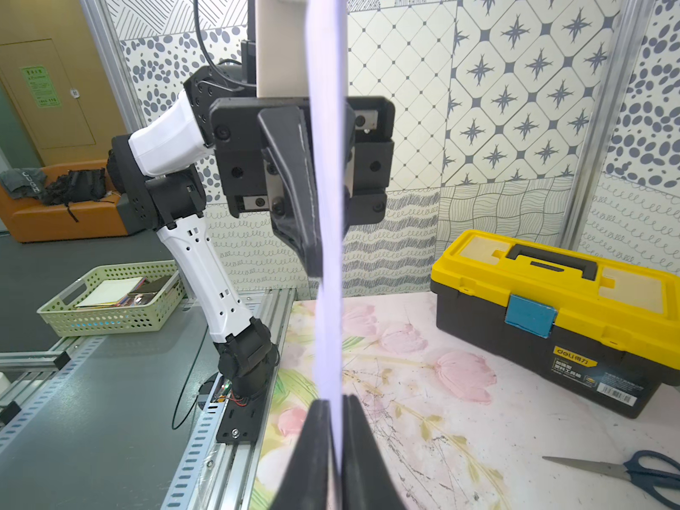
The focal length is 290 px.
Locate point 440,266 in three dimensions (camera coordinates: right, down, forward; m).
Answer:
(0.202, 0.020, 0.585)

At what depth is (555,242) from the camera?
0.777 m

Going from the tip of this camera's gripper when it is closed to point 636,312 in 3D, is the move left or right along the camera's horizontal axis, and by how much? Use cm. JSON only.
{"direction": "right", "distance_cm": 41.3}

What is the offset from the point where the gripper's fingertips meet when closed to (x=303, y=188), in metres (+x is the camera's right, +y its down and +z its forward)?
(-0.013, -0.074, 0.018)

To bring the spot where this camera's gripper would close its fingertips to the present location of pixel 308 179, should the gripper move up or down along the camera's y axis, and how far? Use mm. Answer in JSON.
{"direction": "up", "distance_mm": 77}

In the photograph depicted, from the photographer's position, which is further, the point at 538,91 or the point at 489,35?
the point at 538,91

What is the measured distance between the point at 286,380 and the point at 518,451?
0.404 metres

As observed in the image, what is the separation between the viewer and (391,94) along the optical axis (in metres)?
0.608

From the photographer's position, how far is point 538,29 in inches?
22.32

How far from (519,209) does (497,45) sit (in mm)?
355

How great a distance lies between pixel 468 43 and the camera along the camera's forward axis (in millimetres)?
573

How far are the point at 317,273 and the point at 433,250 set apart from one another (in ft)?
2.390

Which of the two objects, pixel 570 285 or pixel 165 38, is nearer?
pixel 570 285

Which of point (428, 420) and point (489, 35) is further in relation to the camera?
point (489, 35)

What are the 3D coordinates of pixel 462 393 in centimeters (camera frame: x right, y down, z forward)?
(22.0, 23.3, 52.8)

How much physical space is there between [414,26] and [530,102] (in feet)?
0.969

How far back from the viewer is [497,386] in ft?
1.757

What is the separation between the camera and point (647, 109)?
1.825ft

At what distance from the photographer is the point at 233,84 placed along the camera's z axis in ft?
0.754

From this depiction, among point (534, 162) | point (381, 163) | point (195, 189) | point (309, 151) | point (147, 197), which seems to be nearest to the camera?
point (309, 151)

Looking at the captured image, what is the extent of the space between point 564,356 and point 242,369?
544 millimetres

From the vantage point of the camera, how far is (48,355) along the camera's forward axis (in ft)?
2.078

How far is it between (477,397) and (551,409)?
11.2 cm

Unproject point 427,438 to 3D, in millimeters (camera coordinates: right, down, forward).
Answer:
(140, 274, 469)

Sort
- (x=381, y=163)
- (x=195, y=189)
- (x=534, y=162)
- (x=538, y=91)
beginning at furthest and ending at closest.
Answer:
1. (x=534, y=162)
2. (x=538, y=91)
3. (x=195, y=189)
4. (x=381, y=163)

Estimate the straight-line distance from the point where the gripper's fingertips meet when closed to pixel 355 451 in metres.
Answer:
0.026

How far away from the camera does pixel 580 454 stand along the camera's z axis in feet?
1.428
